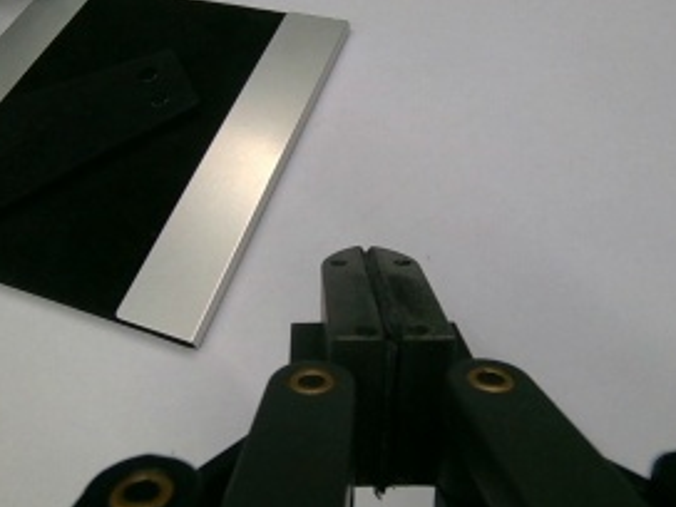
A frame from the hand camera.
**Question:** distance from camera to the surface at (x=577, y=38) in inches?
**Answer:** around 9.1 in

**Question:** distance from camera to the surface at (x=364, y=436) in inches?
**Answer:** around 3.1 in

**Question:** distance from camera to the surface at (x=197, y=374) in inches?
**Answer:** around 6.5 in

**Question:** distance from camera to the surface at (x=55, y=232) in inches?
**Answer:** around 7.6 in

